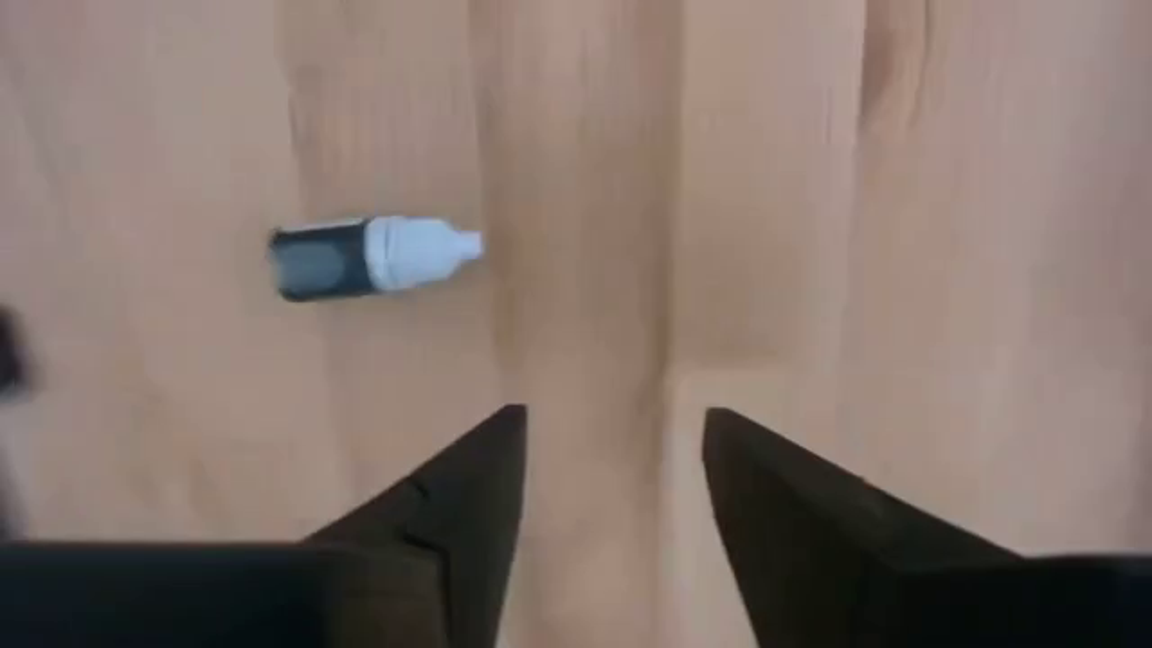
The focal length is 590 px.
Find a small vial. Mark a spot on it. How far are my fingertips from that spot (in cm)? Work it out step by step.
Where the fingertips would meet: at (628, 427), depth ≈ 10.9 cm
Small vial: at (373, 254), depth ≈ 13.6 cm
Forward = object depth - fingertip depth = 13.6 - 10.9 = 2.7 cm
Right of the fingertips ≈ -5.7 cm
Down from the fingertips ≈ -3.5 cm
Distance = √(forward² + right² + down²) = √(2.7² + (-5.7)² + (-3.5)²) = 7.2 cm
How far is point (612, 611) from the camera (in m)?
0.177
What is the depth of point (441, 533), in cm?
6.1
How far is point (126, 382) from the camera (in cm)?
16.3
